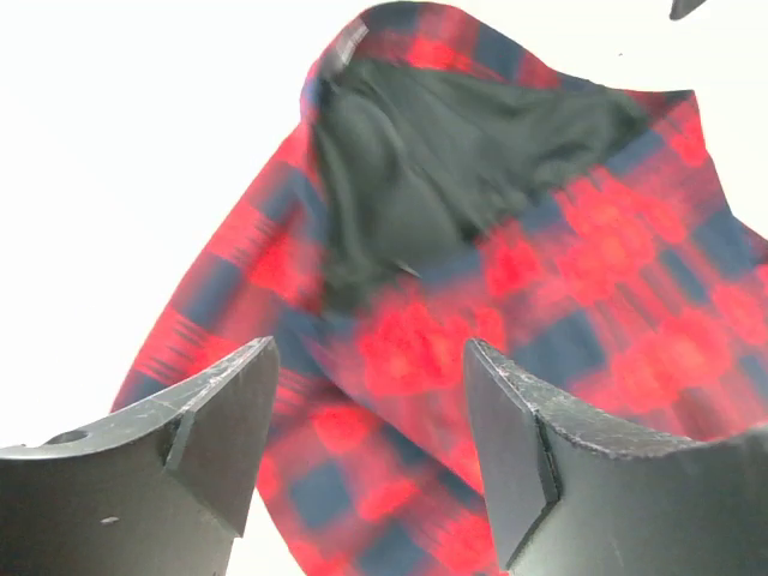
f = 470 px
Query: How big is the sideways gap from the hand to the plaid cloth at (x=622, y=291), and which way? [millimetres] Number only. Use signs: + is right.
Result: 161
Query: What is the forward (approach-axis) distance from the jaw tips to the plaid cloth? [millimetres] Number only.
Result: 114
